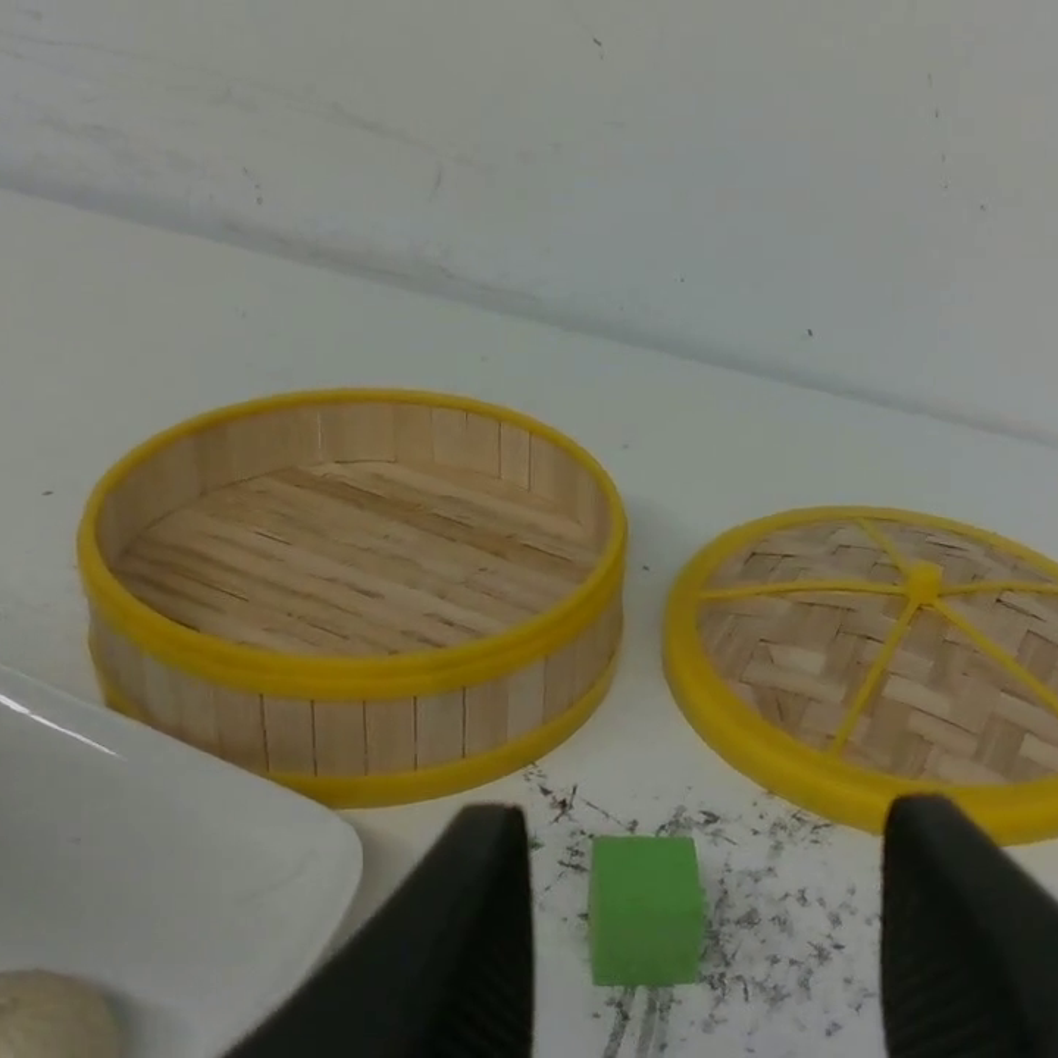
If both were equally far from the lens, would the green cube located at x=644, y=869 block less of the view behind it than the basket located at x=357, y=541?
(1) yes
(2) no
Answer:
(1)
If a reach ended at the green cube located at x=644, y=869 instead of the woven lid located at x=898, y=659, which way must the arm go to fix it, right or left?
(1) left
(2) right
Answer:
(2)
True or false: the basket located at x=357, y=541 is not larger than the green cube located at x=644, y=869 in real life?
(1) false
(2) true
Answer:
(1)
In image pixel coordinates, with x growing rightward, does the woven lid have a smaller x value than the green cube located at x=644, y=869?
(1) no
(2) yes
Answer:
(1)
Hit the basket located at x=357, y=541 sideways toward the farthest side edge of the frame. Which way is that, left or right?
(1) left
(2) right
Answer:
(2)
